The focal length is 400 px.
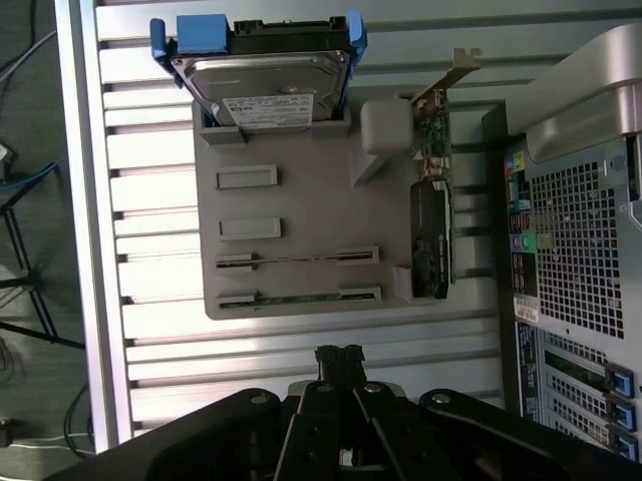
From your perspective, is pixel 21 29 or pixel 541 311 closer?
pixel 541 311

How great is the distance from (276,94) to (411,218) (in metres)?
0.154

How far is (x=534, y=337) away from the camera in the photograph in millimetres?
362

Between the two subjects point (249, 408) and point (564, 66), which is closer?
point (249, 408)

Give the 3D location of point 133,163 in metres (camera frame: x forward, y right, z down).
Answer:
(0.364, -0.173, -0.076)

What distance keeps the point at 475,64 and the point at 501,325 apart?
0.755ft

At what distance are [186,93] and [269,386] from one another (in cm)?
28.4

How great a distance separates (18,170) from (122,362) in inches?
44.24

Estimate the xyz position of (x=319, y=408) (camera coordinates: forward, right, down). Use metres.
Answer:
(0.097, 0.000, 0.040)

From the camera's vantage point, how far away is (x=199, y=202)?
360mm

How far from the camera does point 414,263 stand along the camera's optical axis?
0.339 meters

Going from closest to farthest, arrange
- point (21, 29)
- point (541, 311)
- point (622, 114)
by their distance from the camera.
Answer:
point (622, 114) < point (541, 311) < point (21, 29)

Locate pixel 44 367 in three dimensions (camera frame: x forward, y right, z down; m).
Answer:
(1.191, -0.840, 0.372)

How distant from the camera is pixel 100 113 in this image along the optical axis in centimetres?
36.2

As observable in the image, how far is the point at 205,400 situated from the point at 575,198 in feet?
1.147

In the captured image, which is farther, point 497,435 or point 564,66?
point 564,66

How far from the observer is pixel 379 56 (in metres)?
0.368

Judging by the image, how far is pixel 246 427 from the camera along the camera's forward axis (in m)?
0.093

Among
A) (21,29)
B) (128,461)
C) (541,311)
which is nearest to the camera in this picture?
(128,461)

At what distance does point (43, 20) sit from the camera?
116.1 cm

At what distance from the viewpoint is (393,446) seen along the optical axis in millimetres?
80

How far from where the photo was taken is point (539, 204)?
313 millimetres

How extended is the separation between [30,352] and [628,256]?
4.809 ft
